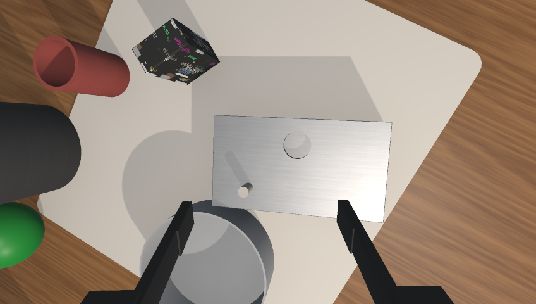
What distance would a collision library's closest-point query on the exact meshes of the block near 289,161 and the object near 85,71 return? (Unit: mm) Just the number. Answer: 108
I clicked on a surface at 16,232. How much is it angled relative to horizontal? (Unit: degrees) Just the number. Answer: 70
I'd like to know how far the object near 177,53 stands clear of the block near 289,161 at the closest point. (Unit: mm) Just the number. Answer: 46
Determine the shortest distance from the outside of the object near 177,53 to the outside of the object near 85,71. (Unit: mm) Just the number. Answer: 51
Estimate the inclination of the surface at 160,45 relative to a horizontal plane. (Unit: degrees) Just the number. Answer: 0
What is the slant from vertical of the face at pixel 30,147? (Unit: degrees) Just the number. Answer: 0
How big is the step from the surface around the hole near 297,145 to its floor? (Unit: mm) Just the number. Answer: 5
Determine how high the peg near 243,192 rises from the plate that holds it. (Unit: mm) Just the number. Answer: 16
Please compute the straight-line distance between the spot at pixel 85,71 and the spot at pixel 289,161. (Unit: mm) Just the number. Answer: 184
